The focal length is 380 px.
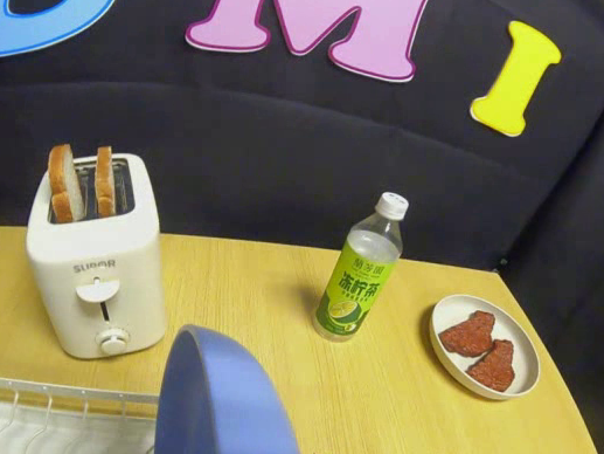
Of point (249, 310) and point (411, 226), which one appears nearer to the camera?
point (249, 310)

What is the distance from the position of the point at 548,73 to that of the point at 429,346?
2.229ft

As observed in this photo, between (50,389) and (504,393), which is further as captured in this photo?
(504,393)

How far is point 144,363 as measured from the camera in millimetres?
347

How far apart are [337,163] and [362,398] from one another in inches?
16.93

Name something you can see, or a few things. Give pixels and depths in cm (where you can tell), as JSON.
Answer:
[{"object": "toaster", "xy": [98, 262], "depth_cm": 27.2}, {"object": "bottle", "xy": [359, 274], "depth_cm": 39.1}, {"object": "wooden desk", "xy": [254, 274], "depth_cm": 52.1}, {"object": "blue plate", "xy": [230, 438]}]

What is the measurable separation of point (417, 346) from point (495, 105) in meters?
0.538

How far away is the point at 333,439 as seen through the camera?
319 millimetres

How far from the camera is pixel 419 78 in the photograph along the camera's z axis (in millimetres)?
579

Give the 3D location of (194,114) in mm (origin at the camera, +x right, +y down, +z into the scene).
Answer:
(-152, -197, 530)

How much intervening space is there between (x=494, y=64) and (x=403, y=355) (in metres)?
0.603

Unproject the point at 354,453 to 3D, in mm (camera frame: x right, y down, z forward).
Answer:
(55, 248, 308)

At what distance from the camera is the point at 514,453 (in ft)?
1.083

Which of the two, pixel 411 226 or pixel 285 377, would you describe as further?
pixel 411 226

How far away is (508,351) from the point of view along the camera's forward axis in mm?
479

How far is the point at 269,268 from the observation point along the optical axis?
54.3 centimetres

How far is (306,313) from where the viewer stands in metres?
0.477

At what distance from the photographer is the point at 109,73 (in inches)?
17.81
